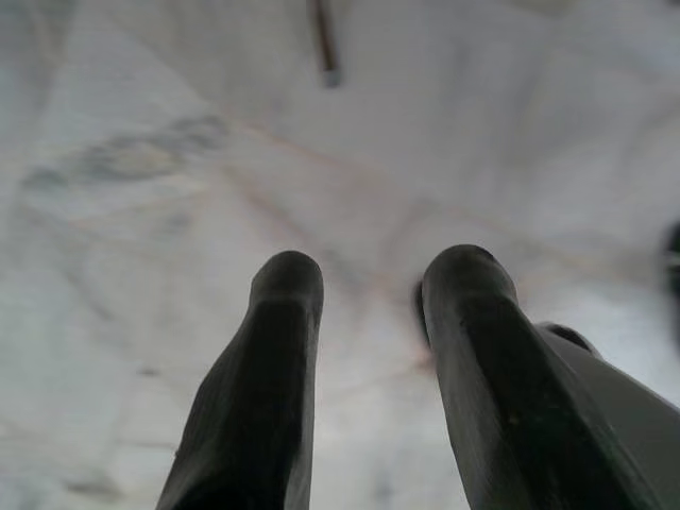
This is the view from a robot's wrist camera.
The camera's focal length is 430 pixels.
deeper object, the spot at pixel <485, 198> vs the spot at pixel <41, 253>: The spot at pixel <41, 253>
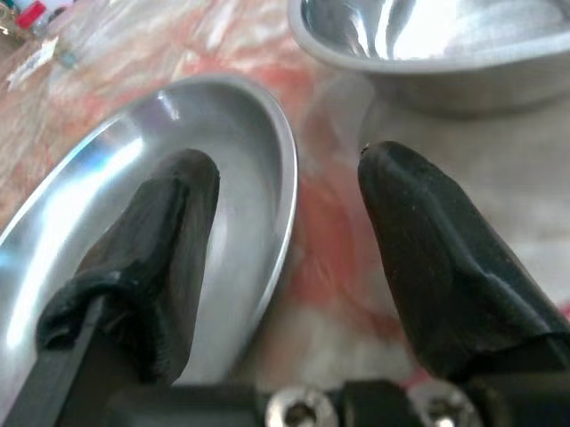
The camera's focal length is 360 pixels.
deeper object, the spot at pixel <312, 258> vs the spot at pixel <211, 218>: The spot at pixel <312, 258>
